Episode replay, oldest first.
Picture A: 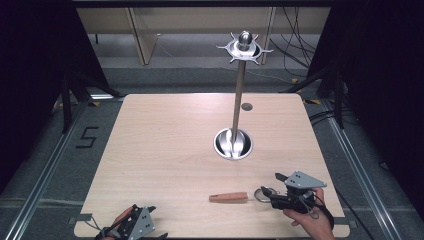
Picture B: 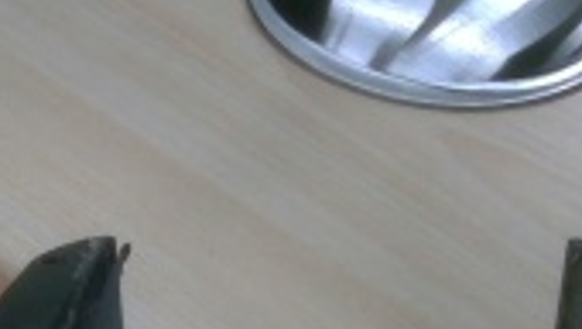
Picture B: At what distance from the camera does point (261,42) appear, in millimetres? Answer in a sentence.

I'd estimate 267 mm.

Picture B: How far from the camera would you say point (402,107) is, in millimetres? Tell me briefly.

Maybe 245 mm.

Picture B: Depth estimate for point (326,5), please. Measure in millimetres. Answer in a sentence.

I'd say 276 mm.

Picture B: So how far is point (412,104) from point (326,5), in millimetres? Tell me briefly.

Roughly 55 mm in a straight line.

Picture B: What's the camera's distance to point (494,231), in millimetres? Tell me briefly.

Estimated at 209 mm.

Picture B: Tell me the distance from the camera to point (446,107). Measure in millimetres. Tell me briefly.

244 mm.

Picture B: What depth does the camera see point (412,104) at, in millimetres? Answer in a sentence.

It's roughly 246 mm from the lens.

